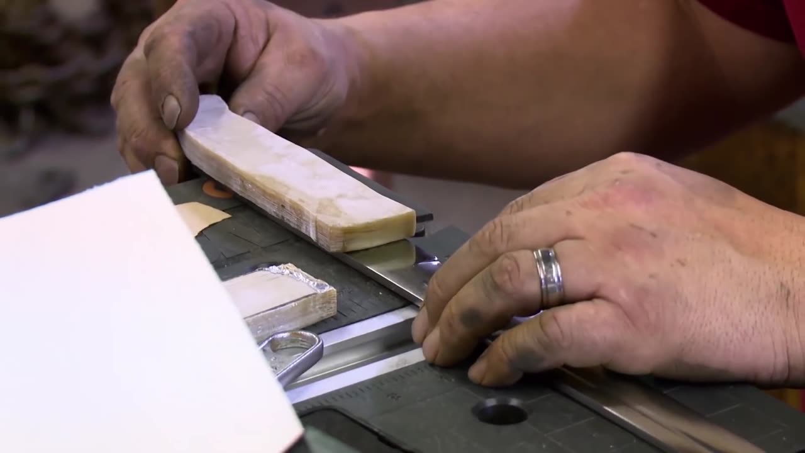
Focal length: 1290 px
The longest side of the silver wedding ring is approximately 2 cm.
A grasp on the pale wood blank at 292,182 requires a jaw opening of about 3 cm.
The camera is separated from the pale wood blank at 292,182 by 56 cm.
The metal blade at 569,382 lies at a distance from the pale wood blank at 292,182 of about 17 cm.
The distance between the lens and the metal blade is 45 cm.
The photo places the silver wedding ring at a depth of 44 cm.
